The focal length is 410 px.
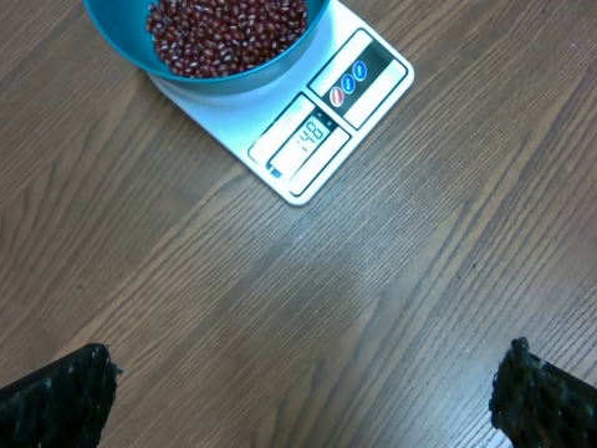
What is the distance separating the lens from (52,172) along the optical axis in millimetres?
354

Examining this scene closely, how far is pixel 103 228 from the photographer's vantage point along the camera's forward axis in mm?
346

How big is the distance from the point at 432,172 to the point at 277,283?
0.517 ft

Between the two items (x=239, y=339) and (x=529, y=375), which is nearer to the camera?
(x=529, y=375)

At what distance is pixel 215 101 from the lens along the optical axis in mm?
316

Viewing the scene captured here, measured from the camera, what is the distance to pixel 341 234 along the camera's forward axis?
0.333 meters

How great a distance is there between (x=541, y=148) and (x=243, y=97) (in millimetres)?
251

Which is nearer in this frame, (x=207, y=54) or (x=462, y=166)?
(x=207, y=54)

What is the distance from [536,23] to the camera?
1.121 feet

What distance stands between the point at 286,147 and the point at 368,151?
7.0 centimetres

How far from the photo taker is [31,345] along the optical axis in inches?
13.36

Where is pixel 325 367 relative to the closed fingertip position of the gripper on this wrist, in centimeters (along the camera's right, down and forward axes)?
(1.9, 8.1, 22.8)

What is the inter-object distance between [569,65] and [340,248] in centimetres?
25.2

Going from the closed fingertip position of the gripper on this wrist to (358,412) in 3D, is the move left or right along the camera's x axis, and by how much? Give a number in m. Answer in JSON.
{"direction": "right", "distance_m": 0.046}

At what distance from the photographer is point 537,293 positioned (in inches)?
12.57

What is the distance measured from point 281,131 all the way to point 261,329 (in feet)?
0.526

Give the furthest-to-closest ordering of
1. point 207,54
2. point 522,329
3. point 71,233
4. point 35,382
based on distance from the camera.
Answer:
1. point 71,233
2. point 522,329
3. point 207,54
4. point 35,382

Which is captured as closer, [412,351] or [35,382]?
[35,382]

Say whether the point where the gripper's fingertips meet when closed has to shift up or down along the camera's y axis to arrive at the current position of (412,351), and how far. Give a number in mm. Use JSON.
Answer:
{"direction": "down", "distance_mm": 68}

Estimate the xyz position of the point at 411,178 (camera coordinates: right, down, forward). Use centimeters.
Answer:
(9.4, -3.8, 33.5)

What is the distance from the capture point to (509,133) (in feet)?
1.094

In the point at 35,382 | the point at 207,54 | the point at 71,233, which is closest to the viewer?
the point at 35,382

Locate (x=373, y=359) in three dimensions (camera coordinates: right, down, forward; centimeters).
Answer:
(6.0, 10.8, 32.2)

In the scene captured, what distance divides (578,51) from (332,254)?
10.82 inches

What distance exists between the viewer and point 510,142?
33.3 centimetres

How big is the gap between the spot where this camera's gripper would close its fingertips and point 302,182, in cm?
23.8

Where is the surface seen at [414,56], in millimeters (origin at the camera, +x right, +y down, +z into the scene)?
(100, -144, 345)
